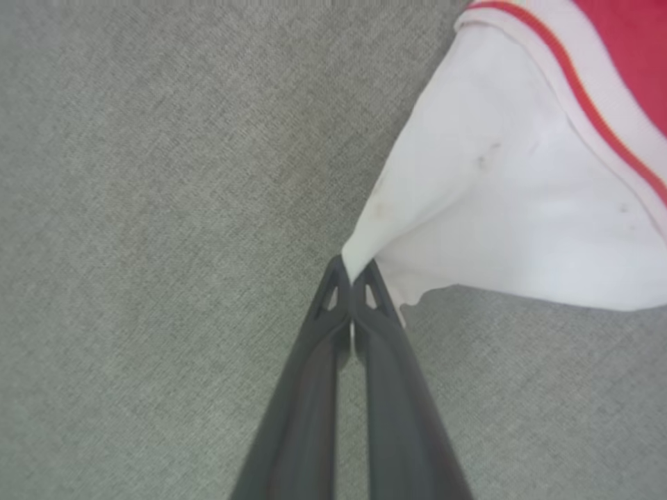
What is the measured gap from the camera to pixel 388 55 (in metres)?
0.123

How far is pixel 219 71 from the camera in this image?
136 millimetres

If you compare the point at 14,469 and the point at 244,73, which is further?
the point at 14,469

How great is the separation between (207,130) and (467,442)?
0.541ft

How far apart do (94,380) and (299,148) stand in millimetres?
138

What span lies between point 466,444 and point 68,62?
0.236 metres

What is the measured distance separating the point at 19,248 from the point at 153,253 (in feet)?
0.230

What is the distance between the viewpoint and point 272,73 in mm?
132

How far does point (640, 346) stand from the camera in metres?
0.121

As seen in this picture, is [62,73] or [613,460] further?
[62,73]

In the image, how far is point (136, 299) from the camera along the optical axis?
0.152m

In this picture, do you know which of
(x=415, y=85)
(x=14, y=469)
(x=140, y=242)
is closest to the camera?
(x=415, y=85)

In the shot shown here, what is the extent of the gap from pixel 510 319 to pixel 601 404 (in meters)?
0.055

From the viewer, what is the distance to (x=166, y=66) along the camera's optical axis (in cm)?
14.1

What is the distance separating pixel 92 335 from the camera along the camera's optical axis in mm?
159

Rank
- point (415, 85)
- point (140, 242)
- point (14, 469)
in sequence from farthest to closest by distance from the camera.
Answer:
1. point (14, 469)
2. point (140, 242)
3. point (415, 85)

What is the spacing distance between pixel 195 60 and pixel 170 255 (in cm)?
8.0

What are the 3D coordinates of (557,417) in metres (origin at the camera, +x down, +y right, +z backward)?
(0.069, 0.091, -0.129)

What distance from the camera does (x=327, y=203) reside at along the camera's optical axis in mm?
132

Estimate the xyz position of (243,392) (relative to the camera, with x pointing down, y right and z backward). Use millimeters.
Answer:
(59, -37, -147)

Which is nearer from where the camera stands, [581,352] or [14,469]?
[581,352]

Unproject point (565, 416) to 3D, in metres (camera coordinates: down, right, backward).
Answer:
(0.068, 0.095, -0.129)

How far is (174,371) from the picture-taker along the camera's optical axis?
15.2cm
